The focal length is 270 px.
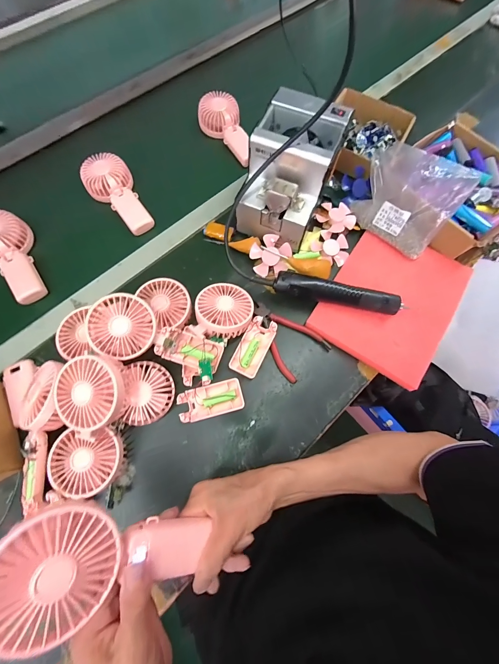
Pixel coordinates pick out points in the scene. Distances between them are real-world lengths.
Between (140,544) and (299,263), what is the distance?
41.9cm

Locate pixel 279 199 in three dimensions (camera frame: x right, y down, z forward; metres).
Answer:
(0.046, -0.207, 0.424)

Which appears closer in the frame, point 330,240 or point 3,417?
point 3,417

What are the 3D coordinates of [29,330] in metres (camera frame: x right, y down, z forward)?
(-0.362, -0.002, 0.449)

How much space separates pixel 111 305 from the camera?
1.202 ft

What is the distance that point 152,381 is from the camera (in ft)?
1.243

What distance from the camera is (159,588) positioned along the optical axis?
1.082 feet

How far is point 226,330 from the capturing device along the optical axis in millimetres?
403

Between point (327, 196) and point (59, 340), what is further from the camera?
point (327, 196)

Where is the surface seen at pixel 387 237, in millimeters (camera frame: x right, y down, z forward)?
(246, -169, 483)

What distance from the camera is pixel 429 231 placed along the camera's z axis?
17.60 inches

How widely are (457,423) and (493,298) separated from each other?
314mm

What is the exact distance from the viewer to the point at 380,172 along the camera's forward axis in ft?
1.548

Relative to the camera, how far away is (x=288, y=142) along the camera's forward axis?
0.385 meters

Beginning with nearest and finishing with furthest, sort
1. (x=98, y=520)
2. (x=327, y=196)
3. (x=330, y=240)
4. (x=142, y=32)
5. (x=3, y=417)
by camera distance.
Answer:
1. (x=98, y=520)
2. (x=3, y=417)
3. (x=330, y=240)
4. (x=327, y=196)
5. (x=142, y=32)

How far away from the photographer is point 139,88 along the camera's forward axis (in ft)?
2.039

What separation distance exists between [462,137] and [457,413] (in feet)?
1.775

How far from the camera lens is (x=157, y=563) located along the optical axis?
0.246 m

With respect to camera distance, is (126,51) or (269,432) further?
(126,51)

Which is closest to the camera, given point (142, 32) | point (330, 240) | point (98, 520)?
point (98, 520)

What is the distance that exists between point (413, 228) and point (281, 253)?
223mm

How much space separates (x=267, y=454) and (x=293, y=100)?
542 mm

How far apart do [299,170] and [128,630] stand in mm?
544
